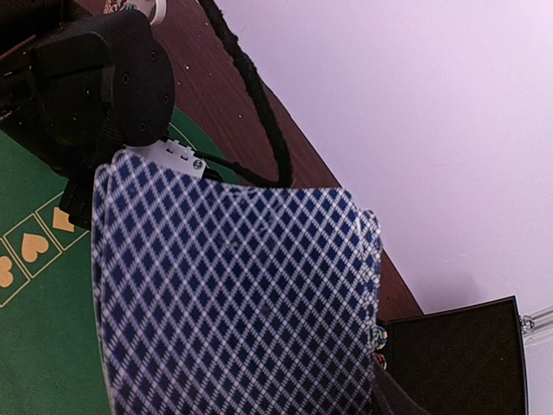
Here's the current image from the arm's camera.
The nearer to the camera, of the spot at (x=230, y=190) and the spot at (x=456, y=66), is the spot at (x=230, y=190).
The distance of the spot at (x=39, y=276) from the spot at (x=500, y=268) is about sixty-nine centimetres.
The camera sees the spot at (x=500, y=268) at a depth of forty-four centimetres.
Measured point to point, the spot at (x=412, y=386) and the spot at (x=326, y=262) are forty centimetres apart.
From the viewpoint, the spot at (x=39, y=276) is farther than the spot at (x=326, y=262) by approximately fourteen centimetres.
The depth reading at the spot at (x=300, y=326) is six centimetres.
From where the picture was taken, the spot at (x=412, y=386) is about thirty-three centimetres away.
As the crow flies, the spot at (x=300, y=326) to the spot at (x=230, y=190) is three centimetres.
